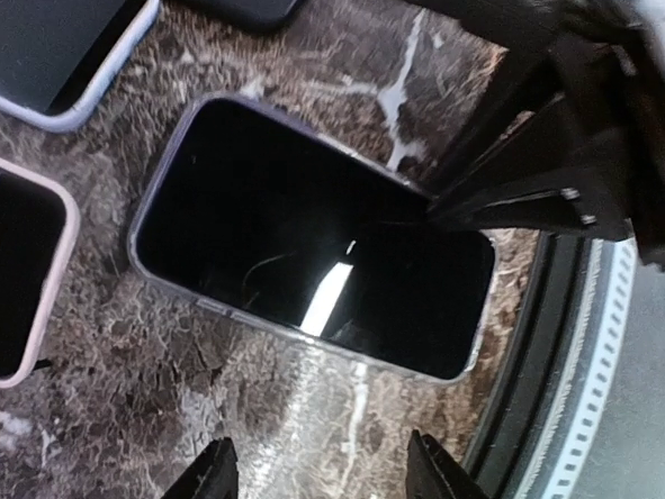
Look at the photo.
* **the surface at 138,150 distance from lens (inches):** 5.1
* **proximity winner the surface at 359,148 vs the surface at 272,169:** surface at 272,169
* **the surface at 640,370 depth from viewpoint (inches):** 9.5
